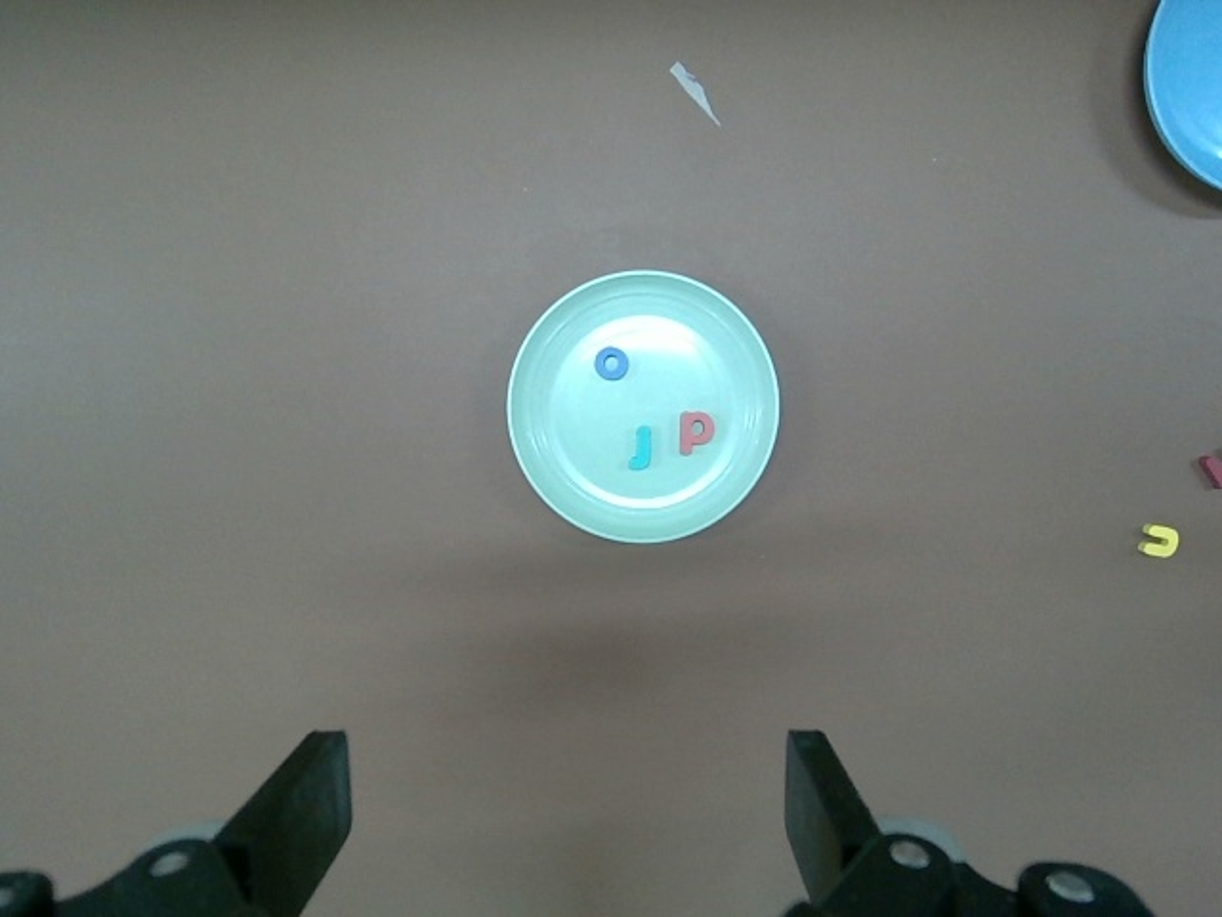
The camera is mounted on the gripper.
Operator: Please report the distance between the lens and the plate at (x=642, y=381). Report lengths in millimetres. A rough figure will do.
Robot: 556mm
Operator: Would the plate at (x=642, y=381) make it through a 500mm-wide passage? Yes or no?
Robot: yes
